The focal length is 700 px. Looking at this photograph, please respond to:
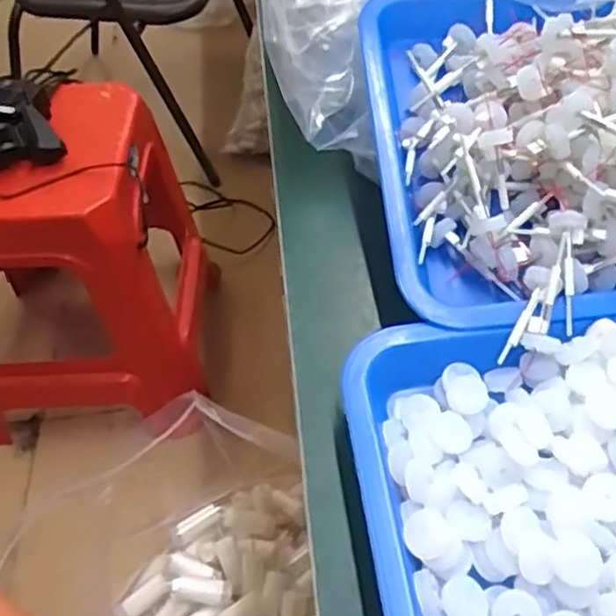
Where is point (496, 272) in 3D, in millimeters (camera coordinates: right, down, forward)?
(112, -21, 412)

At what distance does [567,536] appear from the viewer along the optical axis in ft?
1.052

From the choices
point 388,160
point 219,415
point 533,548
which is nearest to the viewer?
point 533,548

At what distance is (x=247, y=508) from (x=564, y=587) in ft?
1.426

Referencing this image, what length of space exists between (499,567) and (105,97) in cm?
95.2

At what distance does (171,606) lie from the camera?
0.647 meters

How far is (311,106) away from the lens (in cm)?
49.5

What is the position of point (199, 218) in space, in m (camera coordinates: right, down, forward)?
(-0.242, -0.201, 1.559)

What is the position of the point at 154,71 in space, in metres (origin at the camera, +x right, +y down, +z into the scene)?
(-0.325, -0.500, 1.464)

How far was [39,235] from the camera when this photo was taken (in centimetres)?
91.4

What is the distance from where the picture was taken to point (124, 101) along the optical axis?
3.565 feet

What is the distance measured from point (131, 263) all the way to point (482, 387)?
0.735 meters

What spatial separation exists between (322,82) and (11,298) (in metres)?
1.150

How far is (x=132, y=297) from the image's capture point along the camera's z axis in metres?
1.080

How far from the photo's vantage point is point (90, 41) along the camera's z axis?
1.992 m

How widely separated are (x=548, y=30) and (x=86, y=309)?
1184 millimetres

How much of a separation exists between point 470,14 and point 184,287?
0.795 m

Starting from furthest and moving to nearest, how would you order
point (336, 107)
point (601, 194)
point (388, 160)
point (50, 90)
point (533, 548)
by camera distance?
point (50, 90) > point (336, 107) > point (388, 160) > point (601, 194) > point (533, 548)

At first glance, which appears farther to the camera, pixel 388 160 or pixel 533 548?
pixel 388 160

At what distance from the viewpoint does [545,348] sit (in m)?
0.376

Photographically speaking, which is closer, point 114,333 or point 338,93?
point 338,93

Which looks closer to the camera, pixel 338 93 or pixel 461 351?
pixel 461 351

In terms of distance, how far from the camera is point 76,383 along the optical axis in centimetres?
112.0
